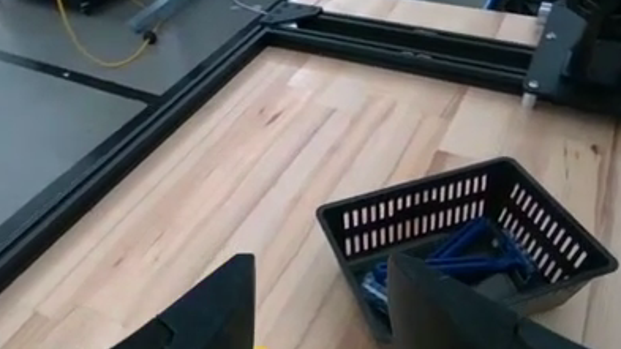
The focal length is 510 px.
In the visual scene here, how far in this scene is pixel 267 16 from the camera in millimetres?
659

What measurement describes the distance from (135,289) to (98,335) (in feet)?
0.14

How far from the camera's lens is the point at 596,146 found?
47.6cm

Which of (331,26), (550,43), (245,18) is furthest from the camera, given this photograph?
(245,18)

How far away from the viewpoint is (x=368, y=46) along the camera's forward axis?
59.5 cm

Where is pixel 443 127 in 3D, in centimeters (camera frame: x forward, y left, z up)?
(50.5, -12.7, 4.5)

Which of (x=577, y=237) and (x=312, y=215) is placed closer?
(x=577, y=237)

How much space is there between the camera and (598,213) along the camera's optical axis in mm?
415

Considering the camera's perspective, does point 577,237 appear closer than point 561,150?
Yes

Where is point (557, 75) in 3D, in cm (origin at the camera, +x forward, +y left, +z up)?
(51.9, -24.0, 9.7)

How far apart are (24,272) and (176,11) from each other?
261.0 cm

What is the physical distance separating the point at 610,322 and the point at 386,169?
0.20 metres

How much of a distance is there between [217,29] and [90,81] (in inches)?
27.16

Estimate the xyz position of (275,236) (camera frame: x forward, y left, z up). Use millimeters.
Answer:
(408, 29, -49)

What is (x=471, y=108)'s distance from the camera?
0.53 meters

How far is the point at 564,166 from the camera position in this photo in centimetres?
45.8

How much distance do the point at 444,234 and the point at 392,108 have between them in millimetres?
177

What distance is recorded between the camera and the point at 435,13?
0.67 m

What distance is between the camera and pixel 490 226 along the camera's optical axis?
0.40 metres

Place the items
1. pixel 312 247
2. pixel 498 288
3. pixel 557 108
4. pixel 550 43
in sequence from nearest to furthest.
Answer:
pixel 498 288, pixel 312 247, pixel 557 108, pixel 550 43

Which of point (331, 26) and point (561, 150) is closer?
point (561, 150)

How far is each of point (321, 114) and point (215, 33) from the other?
7.122 ft

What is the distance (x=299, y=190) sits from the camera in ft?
1.47
